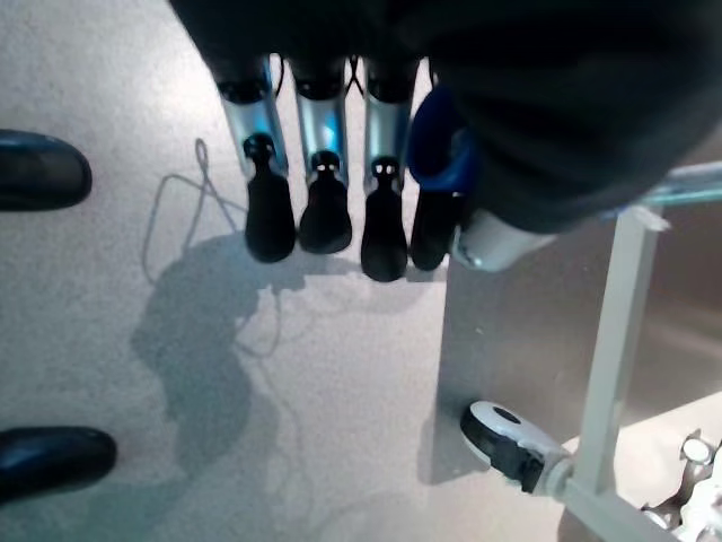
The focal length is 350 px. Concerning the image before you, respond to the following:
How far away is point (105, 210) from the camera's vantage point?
0.36 metres

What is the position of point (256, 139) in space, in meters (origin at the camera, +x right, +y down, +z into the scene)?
(-0.034, -0.047, 0.110)

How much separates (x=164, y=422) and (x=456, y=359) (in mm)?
438

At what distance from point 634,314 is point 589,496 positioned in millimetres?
221

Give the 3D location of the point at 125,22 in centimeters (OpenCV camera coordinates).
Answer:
(-23.4, -26.2, 34.0)

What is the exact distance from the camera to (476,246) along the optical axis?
0.348ft

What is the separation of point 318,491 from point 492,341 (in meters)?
0.38

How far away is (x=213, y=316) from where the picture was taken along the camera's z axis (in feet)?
1.38

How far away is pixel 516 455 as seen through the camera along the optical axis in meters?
0.47

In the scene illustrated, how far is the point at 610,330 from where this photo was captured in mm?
388

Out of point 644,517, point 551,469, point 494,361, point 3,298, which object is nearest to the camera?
point 3,298

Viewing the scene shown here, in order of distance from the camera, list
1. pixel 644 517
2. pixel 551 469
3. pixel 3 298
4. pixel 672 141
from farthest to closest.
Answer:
pixel 551 469, pixel 644 517, pixel 3 298, pixel 672 141

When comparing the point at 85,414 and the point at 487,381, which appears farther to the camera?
the point at 487,381

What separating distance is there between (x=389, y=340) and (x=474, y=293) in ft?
0.56

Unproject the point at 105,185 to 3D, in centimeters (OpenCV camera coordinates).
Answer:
(-26.3, -10.6, 35.6)

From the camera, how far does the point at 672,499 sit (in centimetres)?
104.7

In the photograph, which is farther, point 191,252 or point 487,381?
point 487,381

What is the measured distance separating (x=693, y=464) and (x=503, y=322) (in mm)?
959

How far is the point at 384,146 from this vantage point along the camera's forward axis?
122 millimetres

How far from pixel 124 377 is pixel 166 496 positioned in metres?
0.16

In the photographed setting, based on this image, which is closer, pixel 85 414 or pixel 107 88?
pixel 107 88

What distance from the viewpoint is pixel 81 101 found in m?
0.34

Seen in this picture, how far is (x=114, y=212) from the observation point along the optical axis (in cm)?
36.3
